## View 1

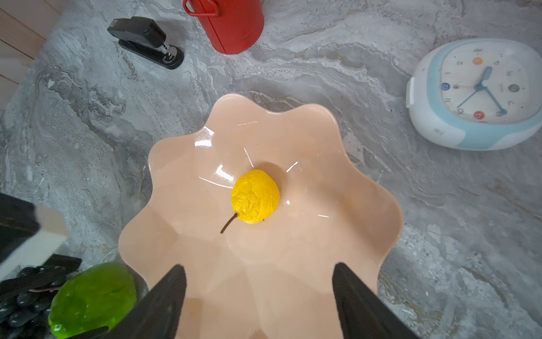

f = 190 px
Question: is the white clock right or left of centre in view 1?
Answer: right

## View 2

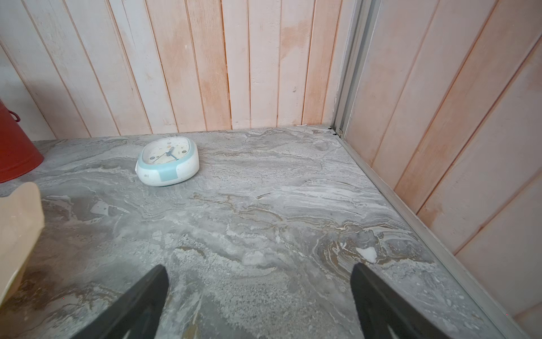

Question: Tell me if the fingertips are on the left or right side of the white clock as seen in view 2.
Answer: right

